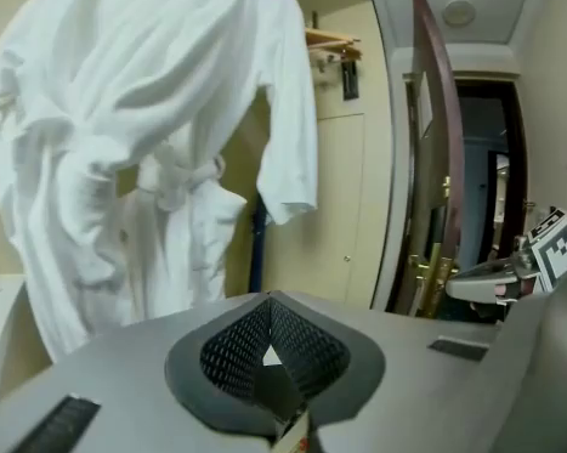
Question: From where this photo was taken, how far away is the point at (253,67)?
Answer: 260 mm.

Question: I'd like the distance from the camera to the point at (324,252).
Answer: 738 mm.

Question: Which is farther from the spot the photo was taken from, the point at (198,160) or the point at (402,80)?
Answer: The point at (402,80).

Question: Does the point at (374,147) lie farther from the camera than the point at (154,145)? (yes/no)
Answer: Yes.

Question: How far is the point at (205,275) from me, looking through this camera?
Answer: 347 mm.

